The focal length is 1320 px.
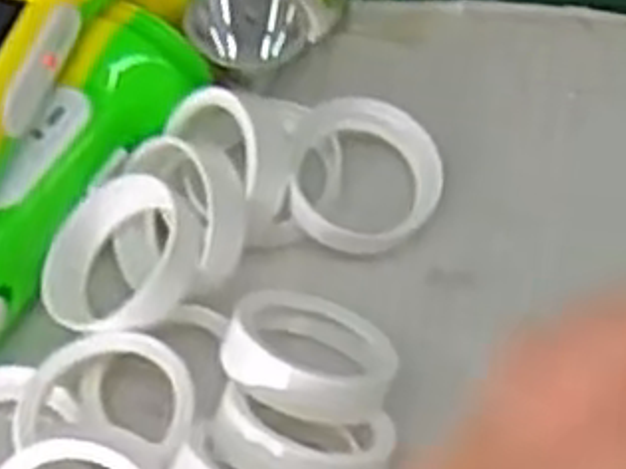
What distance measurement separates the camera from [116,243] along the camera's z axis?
0.454 metres

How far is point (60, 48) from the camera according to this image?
0.430 m

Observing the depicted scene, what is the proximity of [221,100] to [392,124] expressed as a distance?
0.188 feet

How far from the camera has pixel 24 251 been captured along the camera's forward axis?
439mm

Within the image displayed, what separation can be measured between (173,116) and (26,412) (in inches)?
4.21

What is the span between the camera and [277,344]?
424mm

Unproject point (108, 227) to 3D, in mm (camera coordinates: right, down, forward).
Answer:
(-66, -3, 454)

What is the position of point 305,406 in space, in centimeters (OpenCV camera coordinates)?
(-0.2, 5.1, 40.3)

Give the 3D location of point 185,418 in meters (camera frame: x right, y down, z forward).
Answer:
(-0.036, 0.054, 0.404)

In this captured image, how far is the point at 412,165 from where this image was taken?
453mm

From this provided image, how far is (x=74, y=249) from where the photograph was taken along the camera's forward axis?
448 mm

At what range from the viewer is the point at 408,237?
0.451 meters

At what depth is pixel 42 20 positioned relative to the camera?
421mm

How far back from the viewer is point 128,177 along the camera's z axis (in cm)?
45.4
